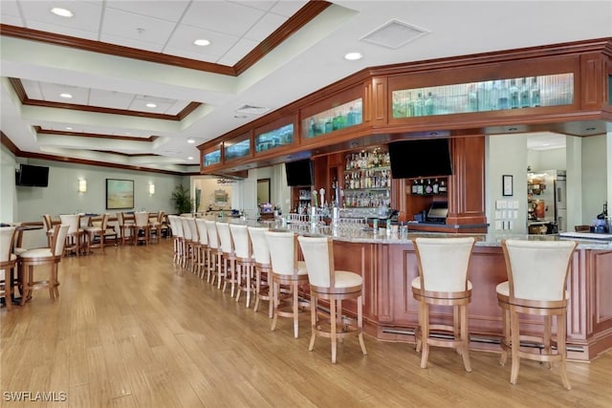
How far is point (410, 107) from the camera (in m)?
3.898
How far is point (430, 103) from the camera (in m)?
3.828
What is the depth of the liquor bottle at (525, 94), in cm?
352.9
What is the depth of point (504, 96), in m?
3.594
